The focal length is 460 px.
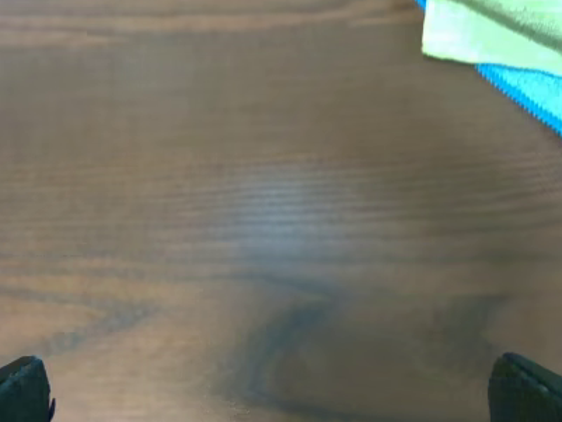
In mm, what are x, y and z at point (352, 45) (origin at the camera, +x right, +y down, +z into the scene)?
(43, -101, 281)

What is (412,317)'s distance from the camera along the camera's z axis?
199 mm

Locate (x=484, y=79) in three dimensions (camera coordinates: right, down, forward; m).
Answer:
(0.116, -0.075, 0.265)

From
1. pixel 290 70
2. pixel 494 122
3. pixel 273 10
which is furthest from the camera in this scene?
pixel 273 10

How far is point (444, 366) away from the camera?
18.9cm

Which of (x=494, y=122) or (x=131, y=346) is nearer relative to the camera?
(x=131, y=346)

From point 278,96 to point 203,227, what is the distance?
9.2 cm

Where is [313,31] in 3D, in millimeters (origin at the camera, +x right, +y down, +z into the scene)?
(20, -112, 289)

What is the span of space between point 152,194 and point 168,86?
75 millimetres

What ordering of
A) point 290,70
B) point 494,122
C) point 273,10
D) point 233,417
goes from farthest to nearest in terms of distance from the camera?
1. point 273,10
2. point 290,70
3. point 494,122
4. point 233,417

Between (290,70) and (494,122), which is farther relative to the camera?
(290,70)

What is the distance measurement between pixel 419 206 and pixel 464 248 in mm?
29

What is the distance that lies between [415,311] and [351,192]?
0.216 feet

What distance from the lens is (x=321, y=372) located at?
18.9 centimetres

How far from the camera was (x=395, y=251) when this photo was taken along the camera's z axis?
214mm

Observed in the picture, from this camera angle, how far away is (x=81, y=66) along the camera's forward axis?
0.280m

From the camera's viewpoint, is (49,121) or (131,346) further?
(49,121)

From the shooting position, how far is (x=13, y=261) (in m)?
0.217

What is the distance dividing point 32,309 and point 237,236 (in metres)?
0.101

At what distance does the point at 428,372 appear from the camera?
7.40 inches

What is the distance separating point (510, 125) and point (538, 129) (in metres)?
0.014

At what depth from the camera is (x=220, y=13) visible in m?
0.300

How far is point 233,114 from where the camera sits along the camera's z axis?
258 millimetres
